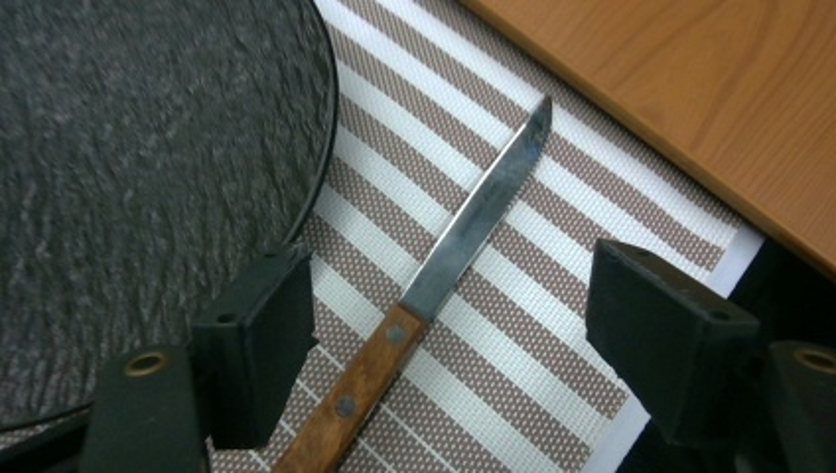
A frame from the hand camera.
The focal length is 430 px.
If x-coordinates increased from the right edge toward the left edge, would the steel blade have a higher x-coordinate than the wooden handle?
no
If someone pokes the right side of the steel blade from the camera's perspective, does it slide farther or closer with respect to the wooden handle?
closer
